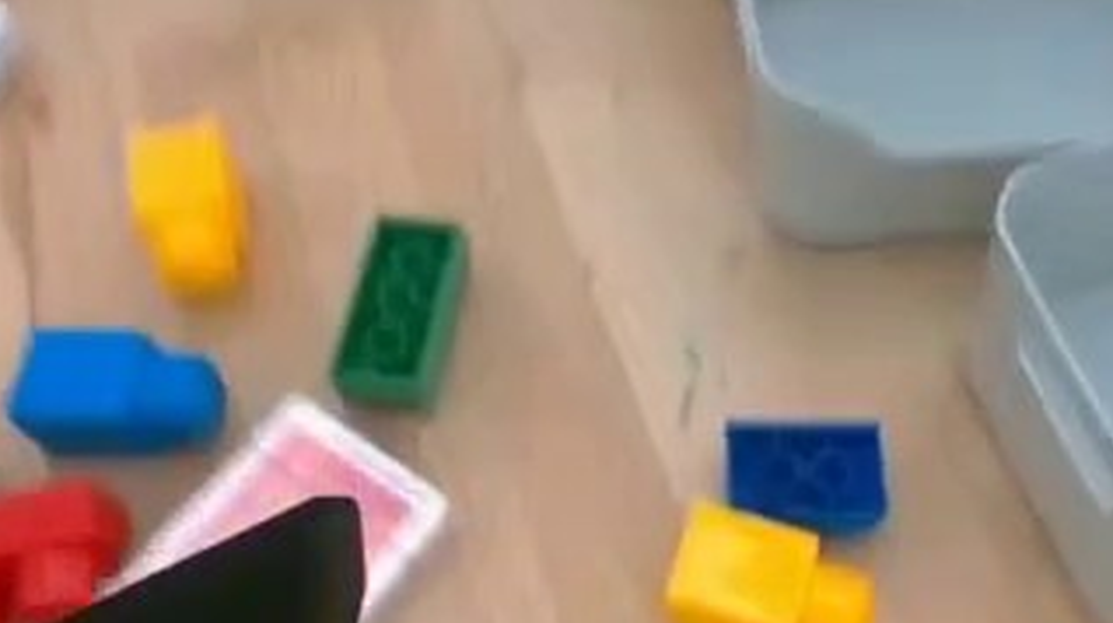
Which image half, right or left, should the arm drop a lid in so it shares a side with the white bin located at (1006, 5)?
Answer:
Right
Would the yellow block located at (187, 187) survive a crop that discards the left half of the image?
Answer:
No
